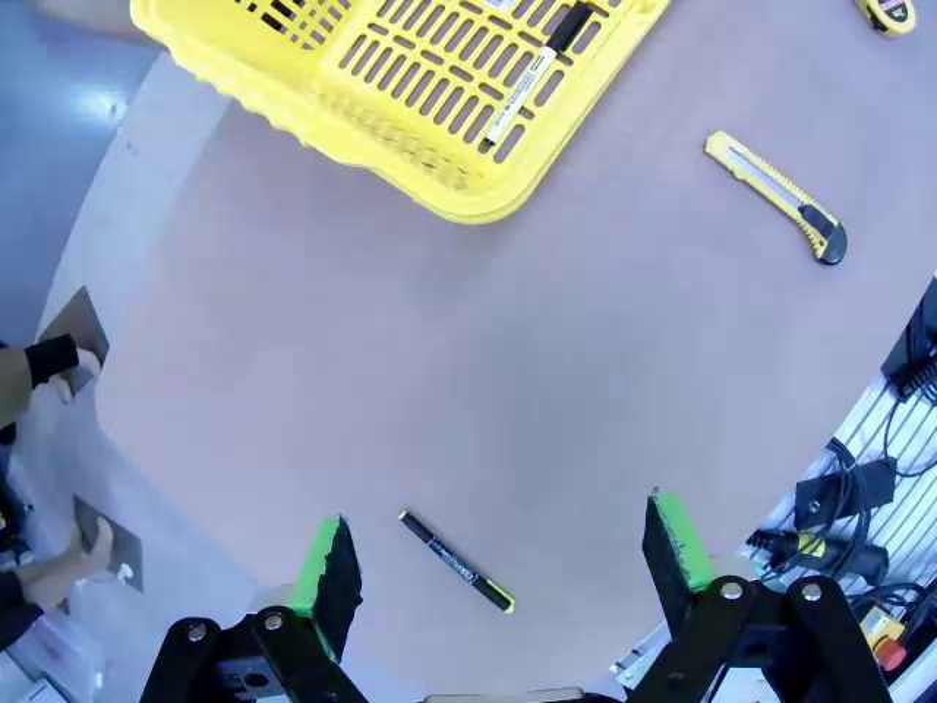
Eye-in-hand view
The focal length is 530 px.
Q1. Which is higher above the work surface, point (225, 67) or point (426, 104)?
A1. point (225, 67)

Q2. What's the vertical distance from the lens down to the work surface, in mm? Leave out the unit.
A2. 398

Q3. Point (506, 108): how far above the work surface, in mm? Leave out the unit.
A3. 17

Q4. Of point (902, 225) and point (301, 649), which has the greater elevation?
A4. point (301, 649)

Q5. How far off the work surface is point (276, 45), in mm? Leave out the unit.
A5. 72

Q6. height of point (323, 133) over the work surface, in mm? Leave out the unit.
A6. 190

